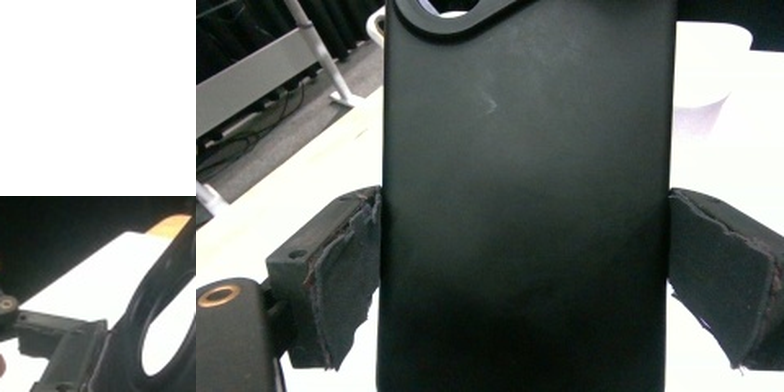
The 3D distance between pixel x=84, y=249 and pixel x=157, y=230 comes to 74.9 cm.
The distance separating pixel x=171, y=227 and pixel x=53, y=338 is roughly 53.5 cm.
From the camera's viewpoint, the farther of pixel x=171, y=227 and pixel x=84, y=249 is pixel x=84, y=249.
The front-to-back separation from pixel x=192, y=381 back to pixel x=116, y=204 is 140.4 cm.
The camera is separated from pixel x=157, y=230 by 69.4 cm.
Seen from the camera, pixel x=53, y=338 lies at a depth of 18.8 cm.
